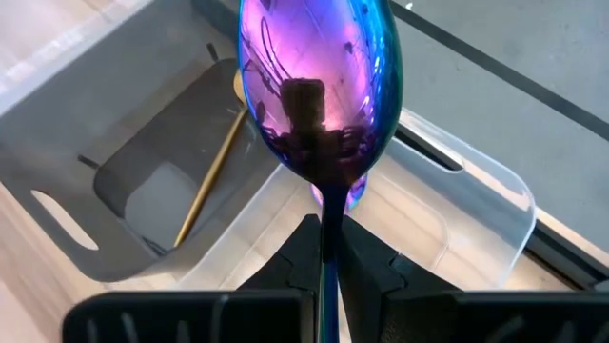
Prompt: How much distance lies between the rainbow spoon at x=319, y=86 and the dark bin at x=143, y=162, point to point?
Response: approx. 9.5 inches

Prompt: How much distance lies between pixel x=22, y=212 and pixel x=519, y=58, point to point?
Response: approx. 67.0 inches

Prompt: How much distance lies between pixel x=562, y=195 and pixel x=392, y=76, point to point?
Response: approx. 56.1 inches

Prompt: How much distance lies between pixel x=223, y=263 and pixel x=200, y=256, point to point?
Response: approx. 0.8 inches

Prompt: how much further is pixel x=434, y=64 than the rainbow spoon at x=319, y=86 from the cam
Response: approx. 49.9 inches

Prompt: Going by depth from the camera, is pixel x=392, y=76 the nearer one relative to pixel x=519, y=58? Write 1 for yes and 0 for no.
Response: 1

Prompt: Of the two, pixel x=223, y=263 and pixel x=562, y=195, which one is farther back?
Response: pixel x=562, y=195

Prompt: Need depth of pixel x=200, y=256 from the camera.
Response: approx. 9.6 inches

